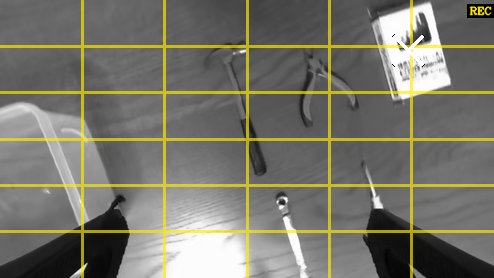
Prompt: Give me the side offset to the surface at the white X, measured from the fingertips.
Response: right by 22.5 centimetres

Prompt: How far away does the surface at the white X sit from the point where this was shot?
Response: 34.4 centimetres

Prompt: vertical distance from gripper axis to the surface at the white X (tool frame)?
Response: up by 3.8 centimetres

